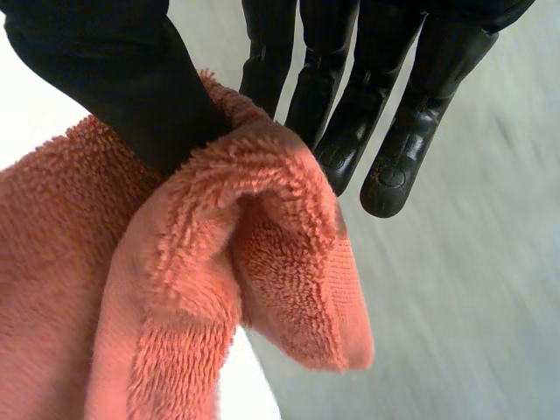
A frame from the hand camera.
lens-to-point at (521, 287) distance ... 22.6 inches
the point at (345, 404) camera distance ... 25.1 inches
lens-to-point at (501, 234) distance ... 22.7 inches
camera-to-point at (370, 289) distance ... 24.4 inches
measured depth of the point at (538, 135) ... 22.1 inches
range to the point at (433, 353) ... 23.8 inches
